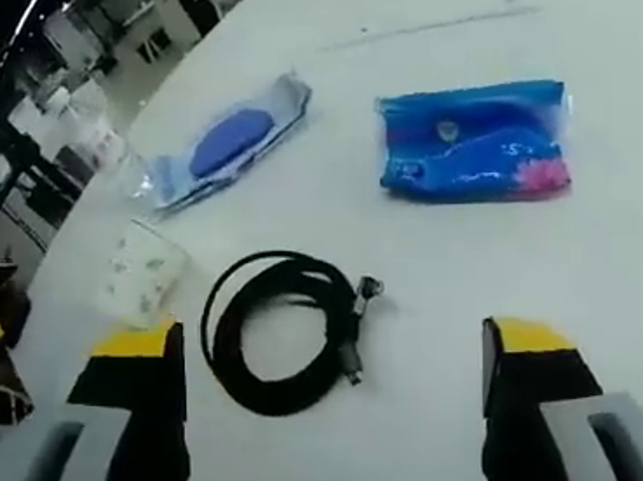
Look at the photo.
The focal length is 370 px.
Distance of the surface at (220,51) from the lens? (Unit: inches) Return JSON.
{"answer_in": 25.7}
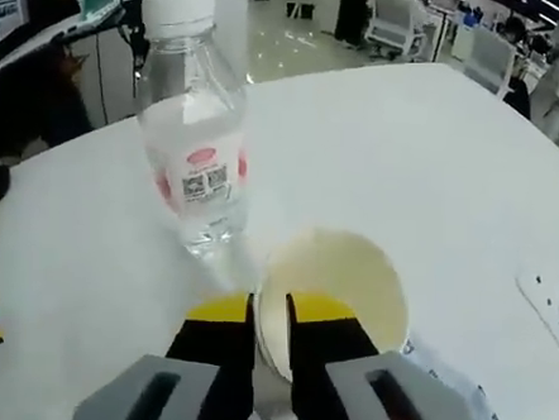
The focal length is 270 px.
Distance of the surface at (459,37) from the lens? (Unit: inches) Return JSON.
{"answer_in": 97.9}
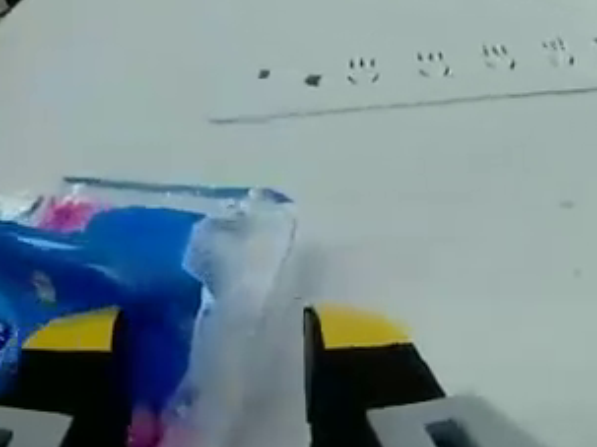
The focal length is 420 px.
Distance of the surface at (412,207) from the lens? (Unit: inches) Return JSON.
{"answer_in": 7.0}
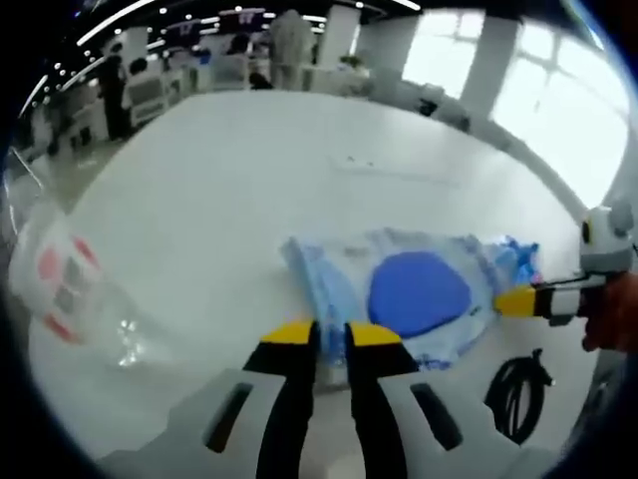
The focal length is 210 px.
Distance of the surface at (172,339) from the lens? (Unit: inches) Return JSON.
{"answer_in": 4.3}
